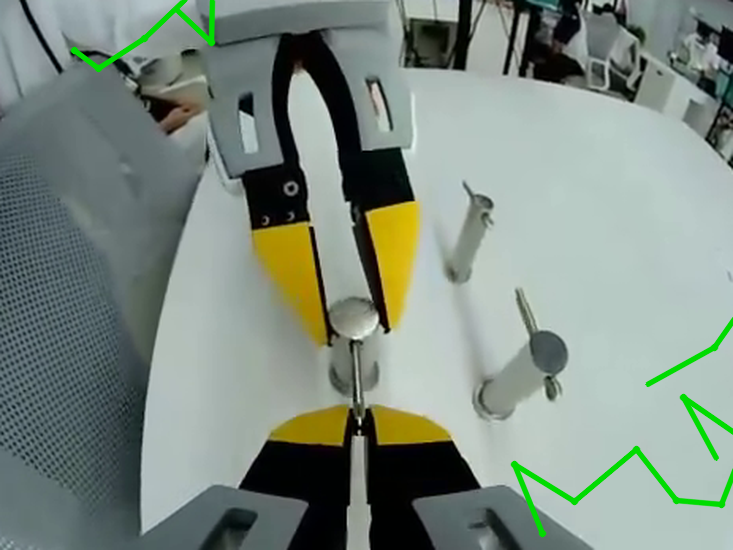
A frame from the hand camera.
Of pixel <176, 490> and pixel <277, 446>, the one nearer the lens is pixel <277, 446>.
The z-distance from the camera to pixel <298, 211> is 112 mm.
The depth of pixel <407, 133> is 121 mm.
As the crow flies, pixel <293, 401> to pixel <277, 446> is 91 mm.
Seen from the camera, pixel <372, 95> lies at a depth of 119 mm.
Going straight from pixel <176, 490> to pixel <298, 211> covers 156 mm.
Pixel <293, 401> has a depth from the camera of 166 mm.
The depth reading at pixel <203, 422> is 154 mm.
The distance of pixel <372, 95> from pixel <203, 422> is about 180 mm.
